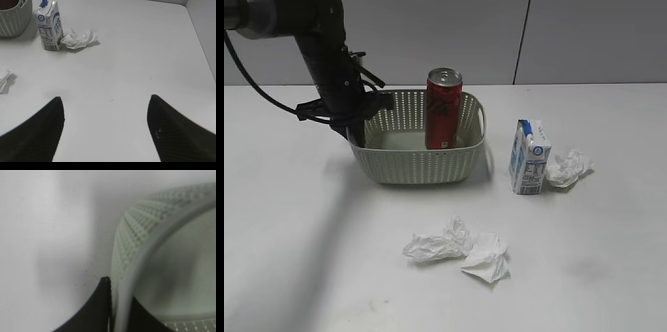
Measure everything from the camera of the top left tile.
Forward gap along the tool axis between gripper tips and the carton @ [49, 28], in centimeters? 29.2 centimeters
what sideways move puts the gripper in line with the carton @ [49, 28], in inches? Left by 4.9 inches
